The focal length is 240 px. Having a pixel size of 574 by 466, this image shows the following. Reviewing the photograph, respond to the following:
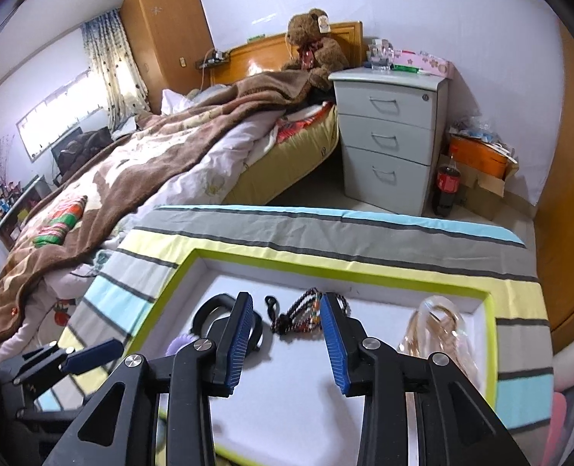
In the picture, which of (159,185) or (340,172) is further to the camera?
(340,172)

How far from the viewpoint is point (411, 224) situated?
0.233 metres

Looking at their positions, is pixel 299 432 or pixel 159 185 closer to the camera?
pixel 299 432

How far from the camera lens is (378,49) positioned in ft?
2.504

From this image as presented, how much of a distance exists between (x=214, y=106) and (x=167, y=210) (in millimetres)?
907

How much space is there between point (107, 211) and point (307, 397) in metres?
0.655

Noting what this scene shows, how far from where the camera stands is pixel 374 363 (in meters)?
0.065

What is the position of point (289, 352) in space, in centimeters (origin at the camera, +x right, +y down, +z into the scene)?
(0.2, 9.1, 16.4)

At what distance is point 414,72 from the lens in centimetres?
68.0

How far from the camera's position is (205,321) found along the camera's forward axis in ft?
0.637

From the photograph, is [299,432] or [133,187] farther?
[133,187]

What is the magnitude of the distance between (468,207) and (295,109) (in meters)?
0.870

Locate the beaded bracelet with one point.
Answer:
(305, 313)

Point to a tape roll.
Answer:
[570,363]

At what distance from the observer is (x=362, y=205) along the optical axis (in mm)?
1014

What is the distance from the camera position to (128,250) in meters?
0.301

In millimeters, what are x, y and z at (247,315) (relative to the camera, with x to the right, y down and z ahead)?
(-18, 37, 101)

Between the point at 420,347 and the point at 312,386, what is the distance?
0.261ft

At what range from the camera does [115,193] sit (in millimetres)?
567
